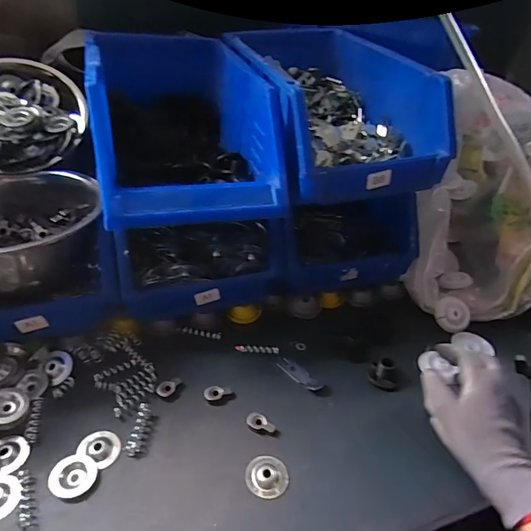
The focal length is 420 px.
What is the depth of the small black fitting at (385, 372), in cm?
49.7
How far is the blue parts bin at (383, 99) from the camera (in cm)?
58.7
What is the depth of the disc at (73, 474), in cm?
38.8
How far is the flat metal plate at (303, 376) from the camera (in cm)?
49.9
